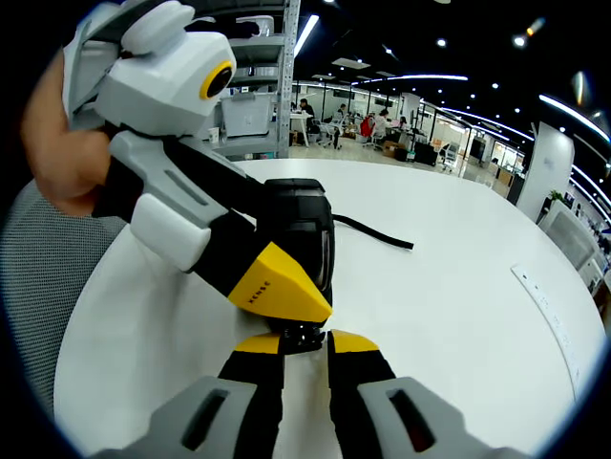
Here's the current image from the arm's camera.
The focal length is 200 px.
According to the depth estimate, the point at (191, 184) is 7.8 cm from the camera.
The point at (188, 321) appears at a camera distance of 12.2 cm.
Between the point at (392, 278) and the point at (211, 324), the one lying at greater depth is the point at (392, 278).
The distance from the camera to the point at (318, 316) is 9.4 cm.
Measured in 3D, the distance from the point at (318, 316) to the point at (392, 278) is 10.9 cm.
